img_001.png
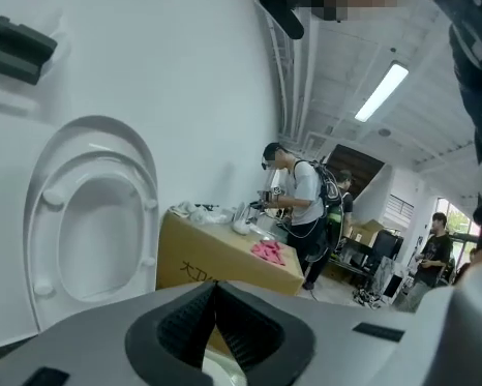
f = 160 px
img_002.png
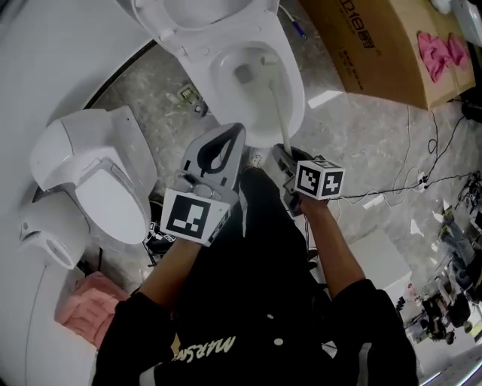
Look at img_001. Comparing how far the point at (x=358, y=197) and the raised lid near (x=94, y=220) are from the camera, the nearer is the raised lid near (x=94, y=220).
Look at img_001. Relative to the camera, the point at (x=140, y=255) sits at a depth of 14.7 inches.
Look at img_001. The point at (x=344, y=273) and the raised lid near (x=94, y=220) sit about 155.9 inches from each other.
